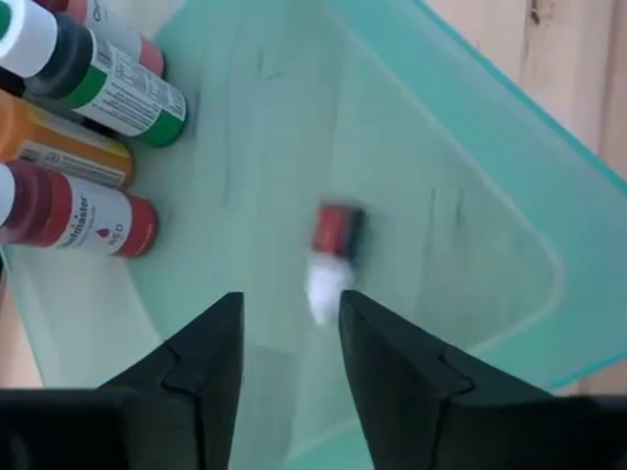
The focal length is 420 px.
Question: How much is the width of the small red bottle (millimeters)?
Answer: Roughly 19 mm.

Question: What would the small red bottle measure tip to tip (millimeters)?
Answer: Probably 52 mm.

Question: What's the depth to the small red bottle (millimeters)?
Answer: That's 184 mm.

